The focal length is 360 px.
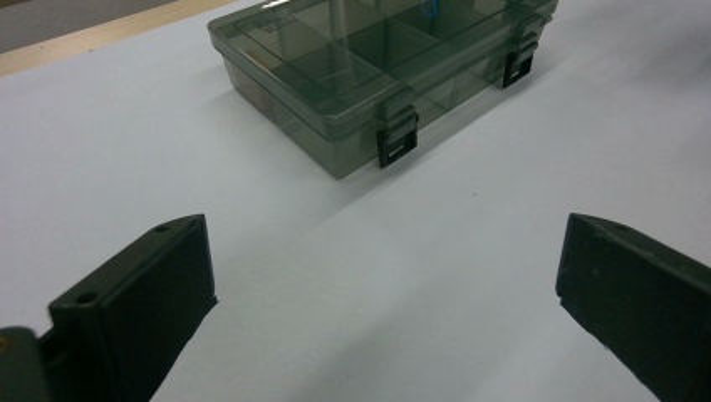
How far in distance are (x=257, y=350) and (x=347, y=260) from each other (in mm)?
56

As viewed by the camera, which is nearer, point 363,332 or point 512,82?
point 363,332

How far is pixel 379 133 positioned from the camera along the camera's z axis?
19.3 centimetres

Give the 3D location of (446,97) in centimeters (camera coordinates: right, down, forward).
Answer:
(5.8, -6.4, 22.7)

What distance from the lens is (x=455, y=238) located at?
0.594 ft

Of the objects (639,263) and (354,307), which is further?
(354,307)

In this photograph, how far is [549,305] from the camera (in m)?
0.158

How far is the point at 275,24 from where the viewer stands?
23.9 cm

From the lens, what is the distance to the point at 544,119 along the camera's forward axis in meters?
0.238

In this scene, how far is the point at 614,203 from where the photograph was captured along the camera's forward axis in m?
0.193

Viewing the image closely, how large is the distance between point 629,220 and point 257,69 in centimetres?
21.6

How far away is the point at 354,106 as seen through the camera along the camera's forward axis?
17.3 cm

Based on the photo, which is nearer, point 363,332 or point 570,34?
point 363,332

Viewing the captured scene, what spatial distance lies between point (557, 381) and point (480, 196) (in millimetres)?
94

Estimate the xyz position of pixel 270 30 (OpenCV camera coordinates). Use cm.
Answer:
(-5.3, -10.9, 23.2)

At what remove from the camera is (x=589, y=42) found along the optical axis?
30.1cm

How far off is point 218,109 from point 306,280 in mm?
148
